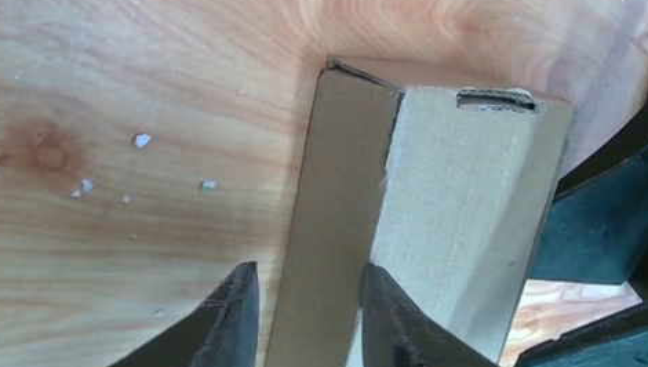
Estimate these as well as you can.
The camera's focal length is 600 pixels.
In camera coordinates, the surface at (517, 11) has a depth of two hundred millimetres.
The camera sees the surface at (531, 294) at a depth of two hundred eighty-six millimetres.
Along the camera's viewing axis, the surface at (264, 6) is one hundred thirty-four millimetres out.
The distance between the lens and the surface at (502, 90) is one hundred fifty-seven millimetres.
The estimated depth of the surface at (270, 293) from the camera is one hundred sixty-six millimetres.
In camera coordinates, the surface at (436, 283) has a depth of one hundred sixty-seven millimetres.
